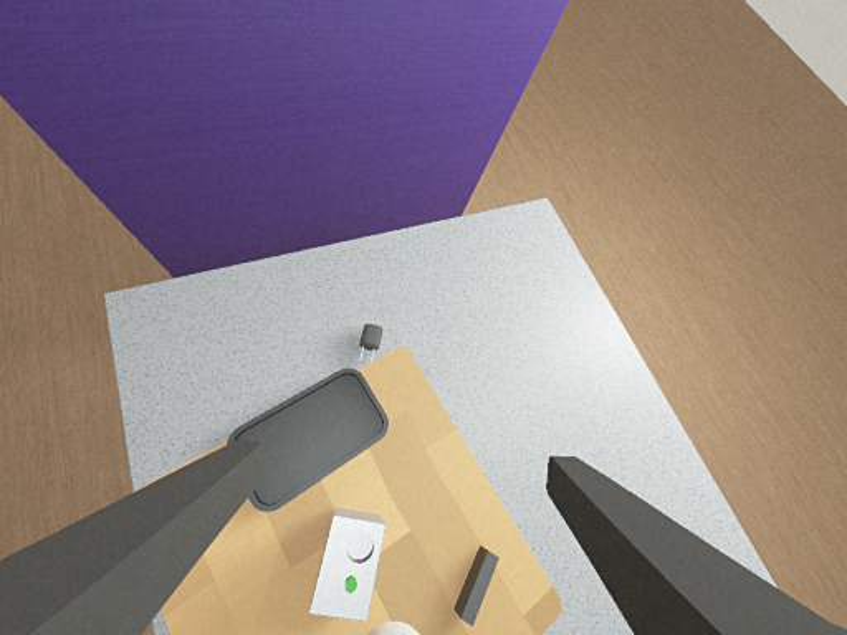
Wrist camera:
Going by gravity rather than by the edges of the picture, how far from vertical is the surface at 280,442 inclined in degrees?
90 degrees.
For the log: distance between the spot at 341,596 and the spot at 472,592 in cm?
13 cm.
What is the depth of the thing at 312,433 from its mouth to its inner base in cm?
1 cm.
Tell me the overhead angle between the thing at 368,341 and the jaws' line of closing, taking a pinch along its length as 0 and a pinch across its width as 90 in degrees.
83 degrees.
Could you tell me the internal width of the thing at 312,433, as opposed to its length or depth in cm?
8 cm.
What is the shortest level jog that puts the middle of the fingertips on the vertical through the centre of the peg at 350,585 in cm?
10 cm.
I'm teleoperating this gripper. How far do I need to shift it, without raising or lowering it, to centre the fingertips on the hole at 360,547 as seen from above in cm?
7 cm.
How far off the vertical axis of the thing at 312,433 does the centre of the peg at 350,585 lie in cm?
13 cm.
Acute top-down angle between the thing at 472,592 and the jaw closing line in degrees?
62 degrees.
